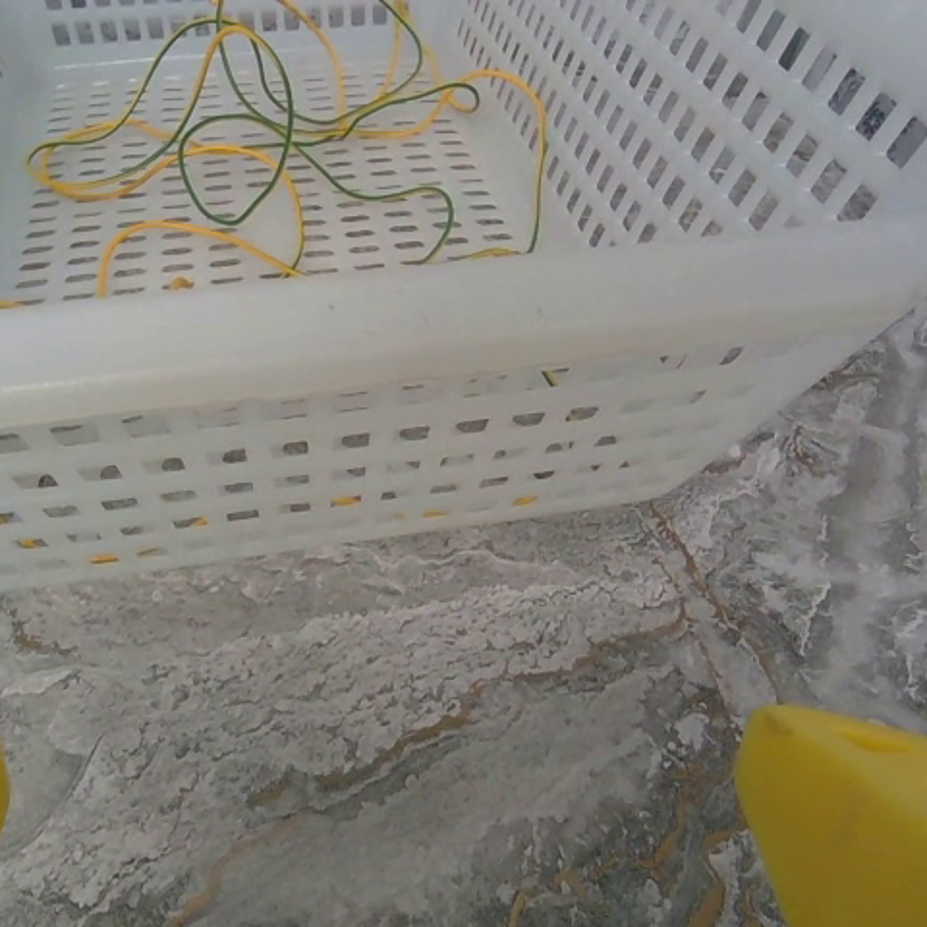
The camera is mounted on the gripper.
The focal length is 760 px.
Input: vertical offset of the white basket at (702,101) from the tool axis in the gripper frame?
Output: Up 7.4 cm
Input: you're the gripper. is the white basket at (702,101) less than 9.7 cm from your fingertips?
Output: No
